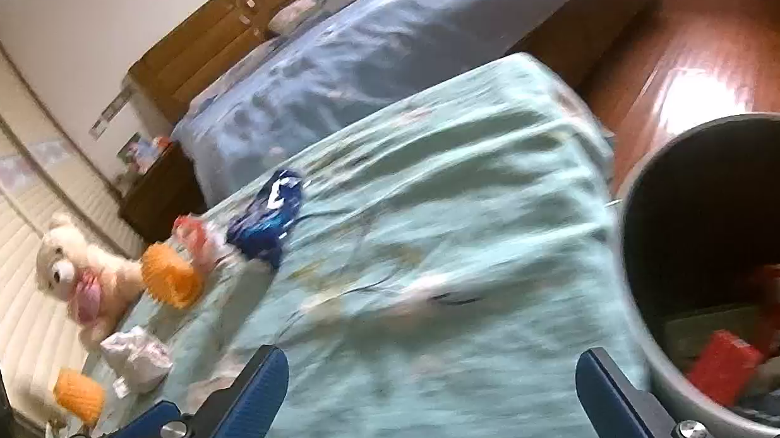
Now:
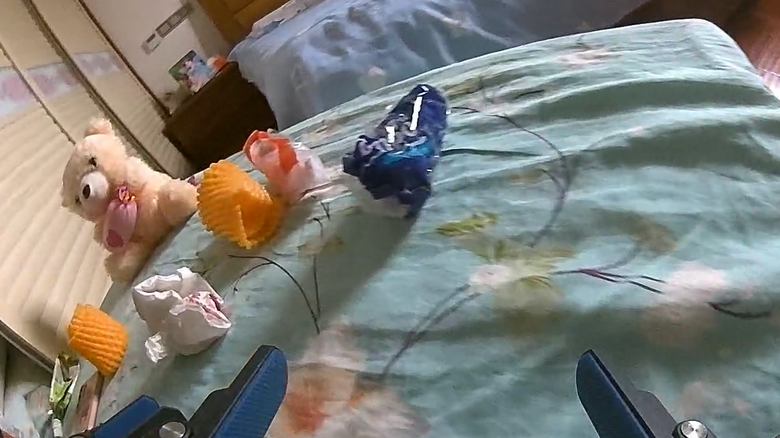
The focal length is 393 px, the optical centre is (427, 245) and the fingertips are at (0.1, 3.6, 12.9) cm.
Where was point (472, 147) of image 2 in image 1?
[318, 211]
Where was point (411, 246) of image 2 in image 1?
[273, 290]
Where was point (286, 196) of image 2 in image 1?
[205, 266]
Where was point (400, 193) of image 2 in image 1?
[259, 255]
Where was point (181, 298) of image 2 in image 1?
[135, 349]
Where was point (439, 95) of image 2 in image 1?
[297, 174]
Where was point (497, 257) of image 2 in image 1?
[319, 289]
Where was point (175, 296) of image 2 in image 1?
[131, 347]
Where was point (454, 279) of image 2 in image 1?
[292, 308]
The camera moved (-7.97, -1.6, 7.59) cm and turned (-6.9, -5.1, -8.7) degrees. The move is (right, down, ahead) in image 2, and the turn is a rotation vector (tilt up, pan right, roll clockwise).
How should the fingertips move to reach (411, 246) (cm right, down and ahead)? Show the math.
Match in image 1: (273, 290)
Lens distortion: too large to triangulate
Depth by eye ≈ 20.0 cm
Right of the camera = (x - centre x) · depth / focal length = (411 - 427) · 20.0 / 393 = -0.8 cm
Down from the camera = (y - centre y) · depth / focal length = (246 - 245) · 20.0 / 393 = 0.1 cm
From the fingertips = (right, down, depth) - fingertips = (-0.8, 0.1, 20.0) - (0.1, 3.6, 12.9) = (-0.9, -3.5, 7.1) cm
Between the fingers? no
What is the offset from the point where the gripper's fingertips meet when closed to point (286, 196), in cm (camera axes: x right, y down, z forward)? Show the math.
Match in image 1: (205, 266)
Lens distortion: too large to triangulate
Depth by eye ≈ 28.1 cm
Right of the camera ≈ -10.6 cm
Down from the camera ≈ -3.7 cm
From the fingertips = (right, down, depth) - fingertips = (-10.6, -3.7, 28.1) - (0.1, 3.6, 12.9) = (-10.7, -7.3, 15.2) cm
Between the fingers? no
